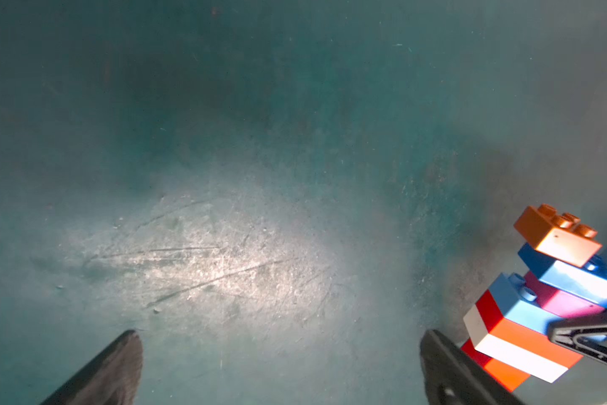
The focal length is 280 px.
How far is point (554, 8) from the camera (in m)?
0.228
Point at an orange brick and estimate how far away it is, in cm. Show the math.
Position in the image: (558, 236)
Endpoints: (549, 255), (566, 213)
Apparent span = √((566 - 549)² + (255 - 213)²) = 45 px
True span ≈ 2.7 cm
Distance = focal length × true span / apparent span = 280 × 2.7 / 45 = 16.8 cm
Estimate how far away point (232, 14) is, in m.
0.143
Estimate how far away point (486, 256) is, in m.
0.267
